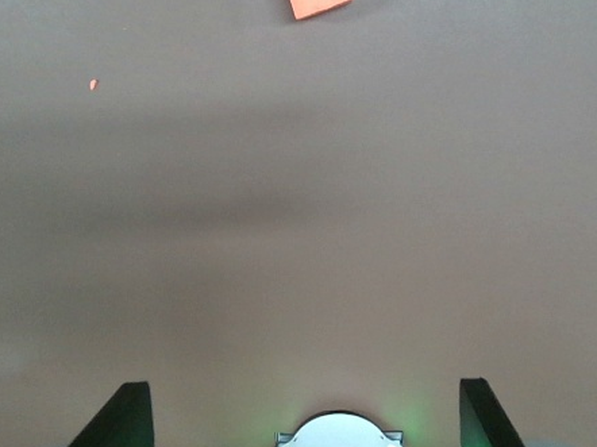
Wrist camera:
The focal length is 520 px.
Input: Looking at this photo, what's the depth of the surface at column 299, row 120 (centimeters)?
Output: approx. 61.4 cm
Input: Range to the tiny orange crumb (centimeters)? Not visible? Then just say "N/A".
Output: approx. 62.0 cm
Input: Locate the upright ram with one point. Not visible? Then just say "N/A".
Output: N/A
